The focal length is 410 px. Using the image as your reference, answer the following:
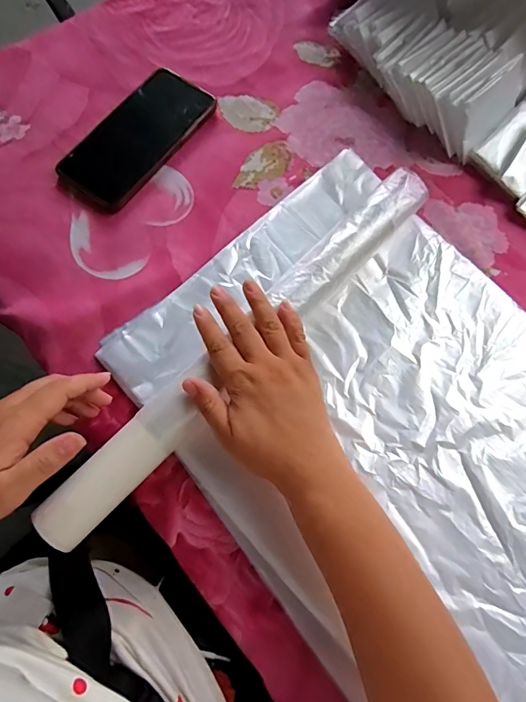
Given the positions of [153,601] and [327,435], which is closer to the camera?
[327,435]

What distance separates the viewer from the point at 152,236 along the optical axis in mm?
385

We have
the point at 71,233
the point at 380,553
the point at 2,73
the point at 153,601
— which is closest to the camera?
the point at 380,553

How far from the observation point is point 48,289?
36.8 centimetres

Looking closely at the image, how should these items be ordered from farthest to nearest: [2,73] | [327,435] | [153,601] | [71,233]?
[2,73], [71,233], [153,601], [327,435]

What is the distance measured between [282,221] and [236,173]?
0.077 meters

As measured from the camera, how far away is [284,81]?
442 mm

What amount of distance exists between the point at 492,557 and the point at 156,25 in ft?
2.012

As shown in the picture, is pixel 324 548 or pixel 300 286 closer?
pixel 324 548

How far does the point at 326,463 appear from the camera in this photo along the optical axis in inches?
10.53

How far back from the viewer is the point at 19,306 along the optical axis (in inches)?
14.40

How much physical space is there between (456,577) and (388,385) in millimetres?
152

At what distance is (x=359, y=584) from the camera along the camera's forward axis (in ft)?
0.797

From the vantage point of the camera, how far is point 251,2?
18.60 inches

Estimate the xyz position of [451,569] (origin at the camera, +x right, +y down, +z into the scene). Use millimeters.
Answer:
(142, 165, 313)

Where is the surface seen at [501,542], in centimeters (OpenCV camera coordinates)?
(18.5, 14.8, 32.1)

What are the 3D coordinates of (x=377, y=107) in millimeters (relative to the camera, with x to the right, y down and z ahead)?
(121, -256, 436)

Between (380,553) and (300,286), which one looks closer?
(380,553)

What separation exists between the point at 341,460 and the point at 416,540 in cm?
11.0

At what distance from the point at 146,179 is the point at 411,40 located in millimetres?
302

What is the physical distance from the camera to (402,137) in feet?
1.401

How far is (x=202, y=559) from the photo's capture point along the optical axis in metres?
0.320

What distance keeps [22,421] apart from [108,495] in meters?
0.080
